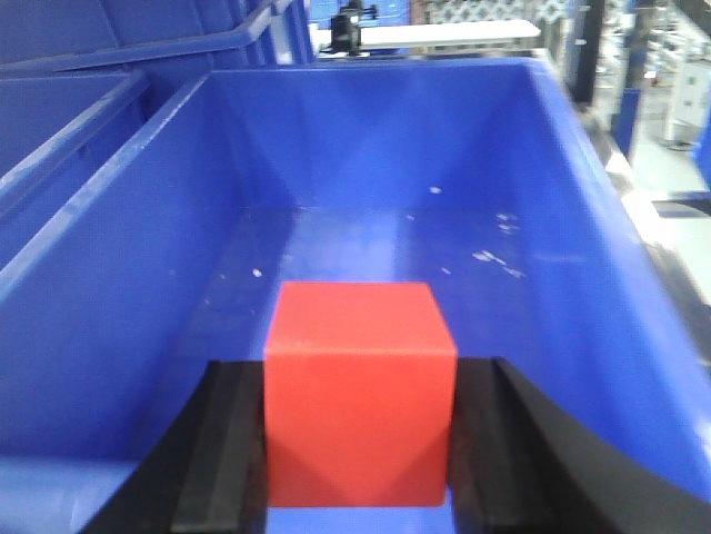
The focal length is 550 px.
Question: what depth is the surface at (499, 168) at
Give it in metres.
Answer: 0.610 metres

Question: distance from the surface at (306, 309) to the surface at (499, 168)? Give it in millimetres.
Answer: 537 millimetres

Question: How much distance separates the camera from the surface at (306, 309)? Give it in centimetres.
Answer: 11.1 centimetres

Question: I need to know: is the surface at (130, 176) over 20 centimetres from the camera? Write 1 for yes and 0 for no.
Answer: 1

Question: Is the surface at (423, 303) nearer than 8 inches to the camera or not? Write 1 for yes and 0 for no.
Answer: 1

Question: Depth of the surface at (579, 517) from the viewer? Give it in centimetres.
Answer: 7.2 centimetres

